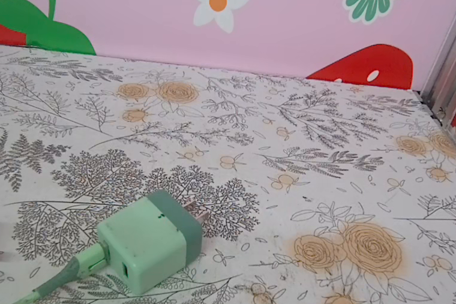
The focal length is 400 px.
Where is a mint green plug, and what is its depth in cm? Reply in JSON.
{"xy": [153, 235], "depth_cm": 21.9}
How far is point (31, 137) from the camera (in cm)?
31.0
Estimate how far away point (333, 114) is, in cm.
40.1
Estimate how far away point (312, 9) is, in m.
0.43
